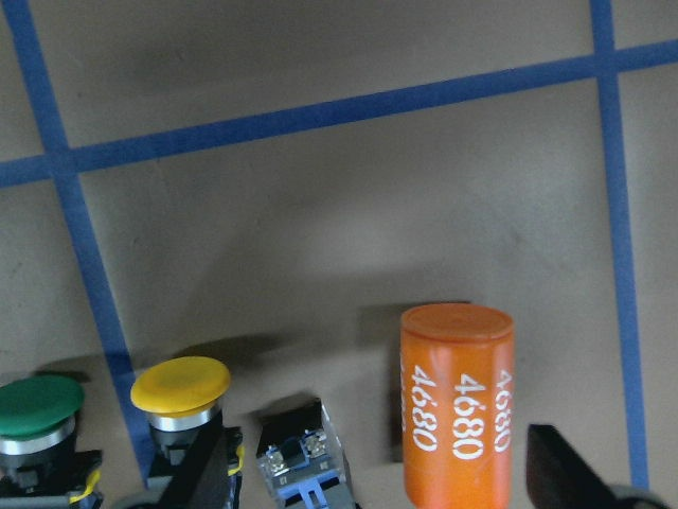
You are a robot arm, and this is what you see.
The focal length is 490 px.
Q1. If a gripper meant to grasp the leftmost of the yellow-capped button at (181,388) or the green-capped button at (37,403) in the image slipped onto the other one, which did it end up grasping?
A1. The yellow-capped button

Q2. When listing objects in order starting from the image's right edge, does the green-capped button at (37,403) come after or before the gripper?
A2. After

Q3. Between the orange cylinder at (457,397) and the image centre, which has the larger pixel x-coordinate, the centre or the object?
A3. The object

Q4. The yellow-capped button at (181,388) lands on which side, left or right, if the image is flipped side-to-side?
A4. Right

Q5. If you ran np.fliplr on the photo, which side would the orange cylinder at (457,397) appear on, left or right?
A5. Left

